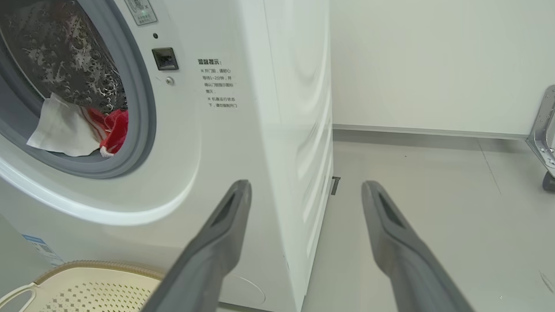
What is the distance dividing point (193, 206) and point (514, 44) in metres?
0.86

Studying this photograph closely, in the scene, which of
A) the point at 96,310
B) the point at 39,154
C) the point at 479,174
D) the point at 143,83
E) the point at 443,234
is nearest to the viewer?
the point at 143,83

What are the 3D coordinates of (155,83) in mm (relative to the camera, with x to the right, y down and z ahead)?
(-132, -78, 319)

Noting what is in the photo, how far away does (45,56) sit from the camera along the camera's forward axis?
0.52 meters

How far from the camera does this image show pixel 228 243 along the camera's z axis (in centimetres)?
8.4

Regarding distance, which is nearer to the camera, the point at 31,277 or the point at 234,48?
the point at 234,48

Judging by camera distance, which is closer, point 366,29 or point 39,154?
point 39,154

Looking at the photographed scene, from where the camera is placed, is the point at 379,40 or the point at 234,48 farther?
the point at 379,40

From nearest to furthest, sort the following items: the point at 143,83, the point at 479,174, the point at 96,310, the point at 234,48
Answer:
the point at 234,48, the point at 143,83, the point at 96,310, the point at 479,174

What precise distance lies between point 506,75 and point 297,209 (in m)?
0.72

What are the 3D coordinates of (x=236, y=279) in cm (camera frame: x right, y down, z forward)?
(-7.2, 20.7, 46.4)

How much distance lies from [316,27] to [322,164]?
0.30 metres

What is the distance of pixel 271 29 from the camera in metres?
0.30

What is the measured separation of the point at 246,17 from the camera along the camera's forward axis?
24.6 cm

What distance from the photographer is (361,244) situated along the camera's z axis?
2.139ft

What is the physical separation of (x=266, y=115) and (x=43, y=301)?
53.4 centimetres

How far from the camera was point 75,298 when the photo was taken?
1.720ft

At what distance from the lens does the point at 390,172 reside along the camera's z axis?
0.87 m

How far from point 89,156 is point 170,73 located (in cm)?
25.1

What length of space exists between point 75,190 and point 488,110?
3.353 feet

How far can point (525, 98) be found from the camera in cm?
75.0

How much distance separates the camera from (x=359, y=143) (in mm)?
1035

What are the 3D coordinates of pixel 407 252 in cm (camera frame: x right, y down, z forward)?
(3.7, 2.7, 7.6)
